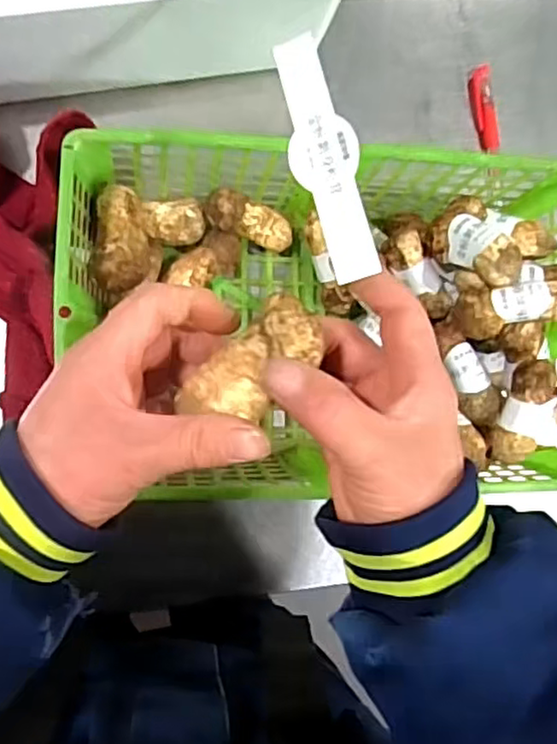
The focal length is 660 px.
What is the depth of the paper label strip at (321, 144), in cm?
30.8
